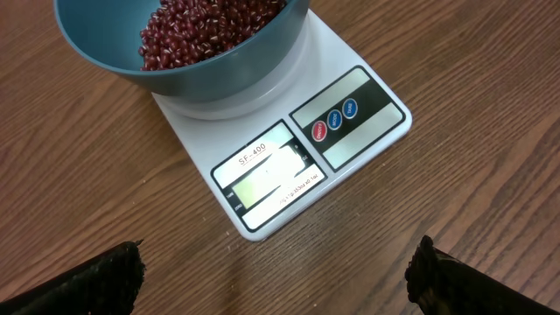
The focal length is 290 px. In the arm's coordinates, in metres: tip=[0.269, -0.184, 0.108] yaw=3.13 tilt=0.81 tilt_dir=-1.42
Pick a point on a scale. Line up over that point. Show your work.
Scale: pixel (289, 166)
Spot straight below the gripper: (305, 259)
Gap right in the picture ≈ -0.009 m
Gap up in the picture ≈ 0.063 m
Picture right, in the arm's axes = (cos(yaw), sin(yaw)) = (cos(3.13), sin(3.13)) = (-1.000, 0.012)
Picture up, in the arm's axes = (-sin(yaw), cos(yaw)) = (-0.012, -1.000)
Move = gap right × picture right + gap up × picture up = -0.009 × (-1.000, 0.012) + 0.063 × (-0.012, -1.000) = (0.008, -0.063) m
Target = tip + move = (0.269, -0.184) + (0.008, -0.063) = (0.277, -0.247) m
Length of the move = √(0.008² + (-0.063)²) = 0.064 m
Lined up to begin with (within 0.02 m)? 0.064 ≥ 0.02, so no
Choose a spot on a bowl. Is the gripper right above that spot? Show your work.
Bowl: pixel (202, 80)
Spot straight below the gripper: (305, 259)
Gap right in the picture ≈ -0.047 m
Gap up in the picture ≈ 0.091 m
Picture right, in the arm's axes = (cos(yaw), sin(yaw)) = (cos(3.13), sin(3.13)) = (-1.000, 0.012)
Picture up, in the arm's axes = (-sin(yaw), cos(yaw)) = (-0.012, -1.000)
Move = gap right × picture right + gap up × picture up = -0.047 × (-1.000, 0.012) + 0.091 × (-0.012, -1.000) = (0.046, -0.092) m
Target = tip + move = (0.269, -0.184) + (0.046, -0.092) = (0.315, -0.276) m
Length of the move = √(0.046² + (-0.092)²) = 0.103 m
Lined up (within 0.02 m)? 0.103 ≥ 0.02, so no
